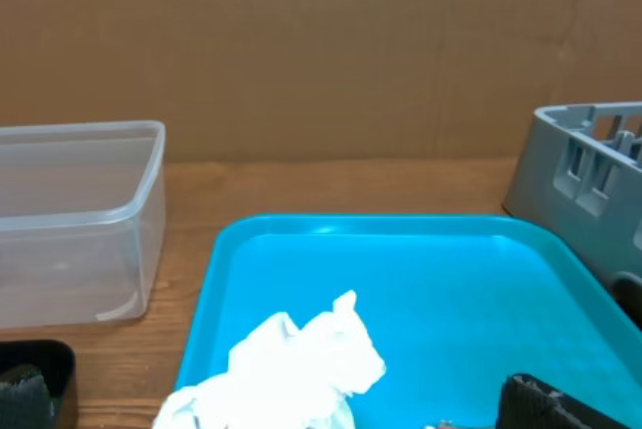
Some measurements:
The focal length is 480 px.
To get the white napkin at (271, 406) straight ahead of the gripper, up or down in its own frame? down
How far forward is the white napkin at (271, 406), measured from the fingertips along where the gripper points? ~10.4 centimeters
